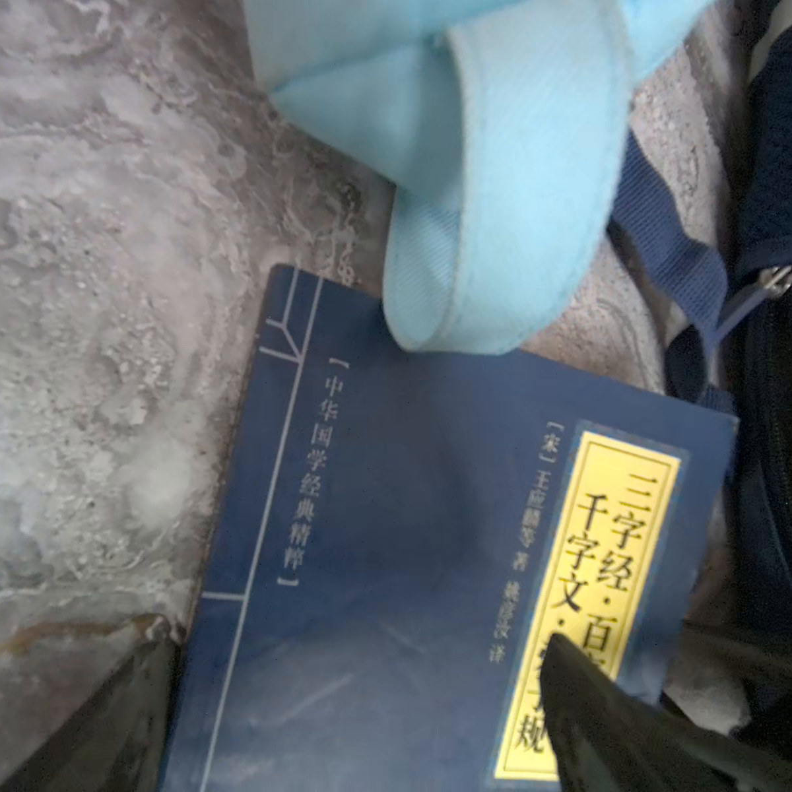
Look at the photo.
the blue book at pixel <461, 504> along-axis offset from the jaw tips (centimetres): 2.5
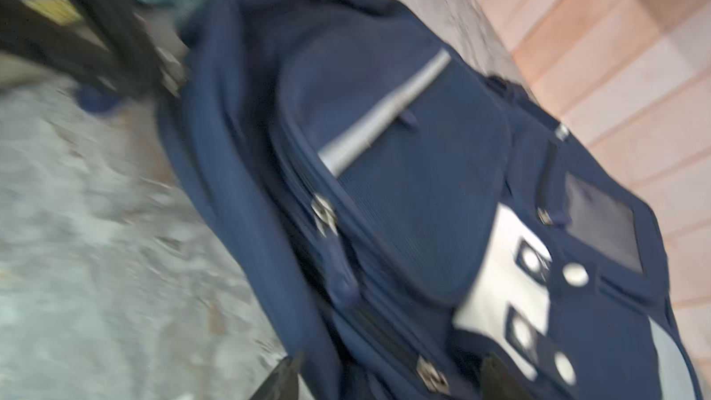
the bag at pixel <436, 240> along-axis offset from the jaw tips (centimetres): 8.0
